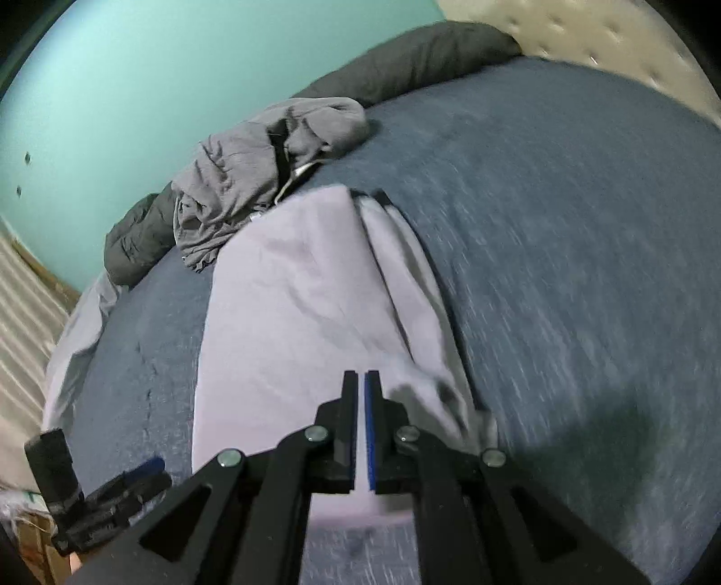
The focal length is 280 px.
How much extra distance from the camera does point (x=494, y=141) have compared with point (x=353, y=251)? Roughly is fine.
Approx. 11cm
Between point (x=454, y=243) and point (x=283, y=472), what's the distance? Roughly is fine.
Approx. 24cm
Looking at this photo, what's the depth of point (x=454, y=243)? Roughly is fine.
Approx. 25cm
